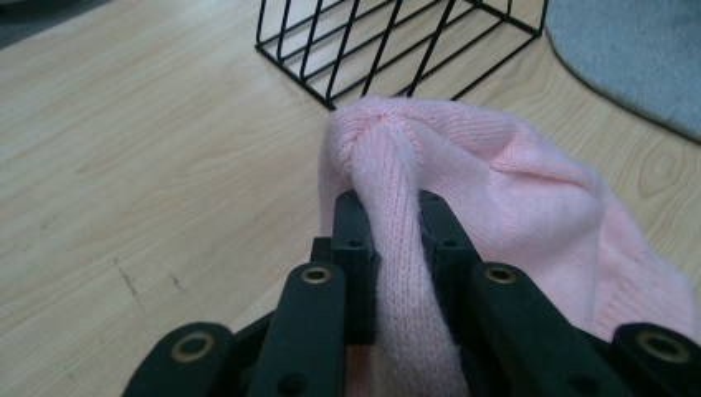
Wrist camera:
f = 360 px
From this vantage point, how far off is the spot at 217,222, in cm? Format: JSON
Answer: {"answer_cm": 22.4}
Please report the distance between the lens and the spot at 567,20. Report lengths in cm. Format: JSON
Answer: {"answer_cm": 31.0}
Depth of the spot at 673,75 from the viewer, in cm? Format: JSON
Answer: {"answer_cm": 27.4}
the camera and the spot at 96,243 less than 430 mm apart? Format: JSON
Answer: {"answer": true}
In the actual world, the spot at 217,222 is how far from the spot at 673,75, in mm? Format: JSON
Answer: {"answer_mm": 353}
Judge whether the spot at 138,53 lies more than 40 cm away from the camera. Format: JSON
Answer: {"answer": false}
